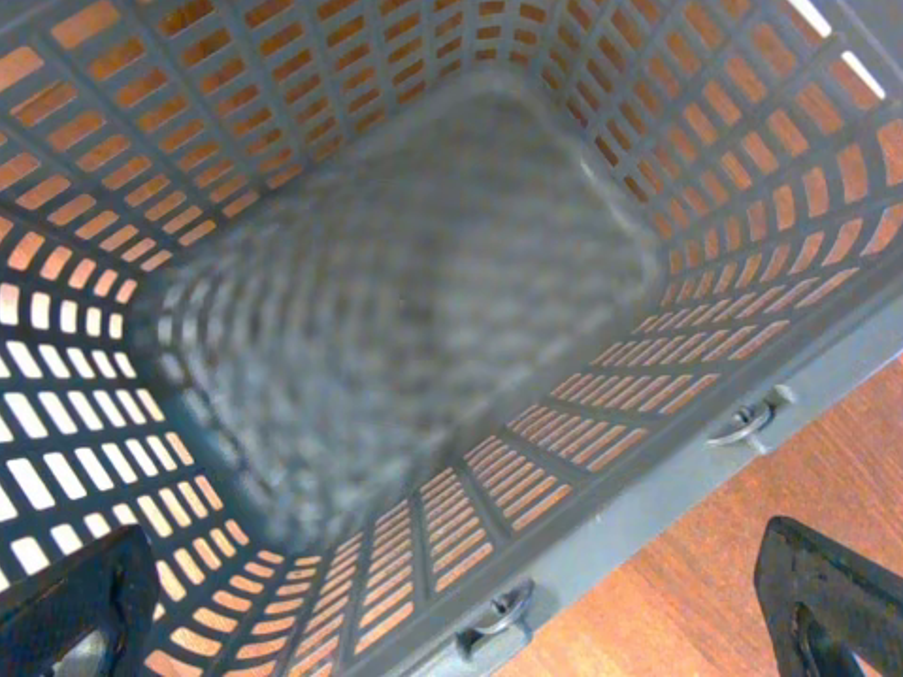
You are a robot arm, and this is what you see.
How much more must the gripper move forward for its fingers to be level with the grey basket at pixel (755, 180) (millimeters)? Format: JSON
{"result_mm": 273}

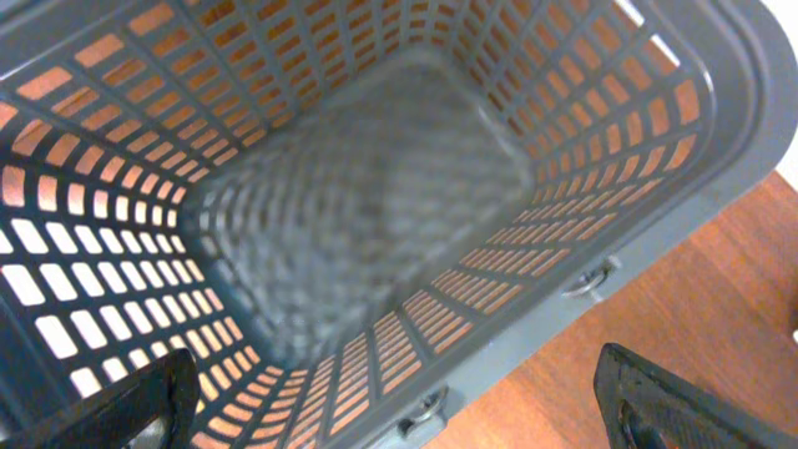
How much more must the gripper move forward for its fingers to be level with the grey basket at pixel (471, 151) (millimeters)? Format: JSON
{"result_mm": 383}

